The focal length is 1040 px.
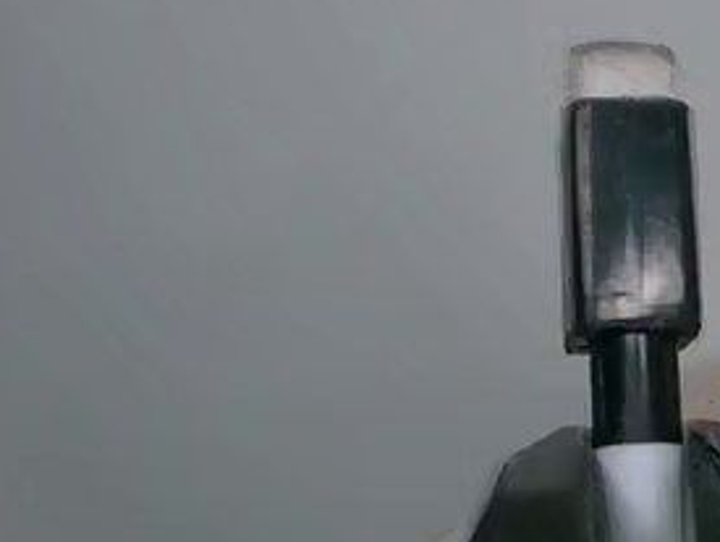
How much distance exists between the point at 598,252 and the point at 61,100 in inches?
34.23

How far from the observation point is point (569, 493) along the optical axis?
7.8 centimetres

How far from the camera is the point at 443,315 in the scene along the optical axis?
760mm

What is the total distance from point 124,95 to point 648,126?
80.8 centimetres

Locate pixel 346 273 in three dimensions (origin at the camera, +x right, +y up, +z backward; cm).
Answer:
(-0.8, -0.3, -80.1)

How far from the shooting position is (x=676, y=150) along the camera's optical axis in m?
0.106

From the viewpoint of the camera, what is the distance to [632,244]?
0.104 m

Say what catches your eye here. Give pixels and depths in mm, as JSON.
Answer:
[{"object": "short black marker", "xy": [624, 234], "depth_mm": 105}]

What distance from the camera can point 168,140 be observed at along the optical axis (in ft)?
2.836

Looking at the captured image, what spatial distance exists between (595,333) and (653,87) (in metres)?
0.028

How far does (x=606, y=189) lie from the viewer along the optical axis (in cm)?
10.7

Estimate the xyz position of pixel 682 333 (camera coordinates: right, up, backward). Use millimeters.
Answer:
(32, -6, -101)

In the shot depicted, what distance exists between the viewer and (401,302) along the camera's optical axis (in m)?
0.779

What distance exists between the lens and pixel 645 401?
3.76 inches
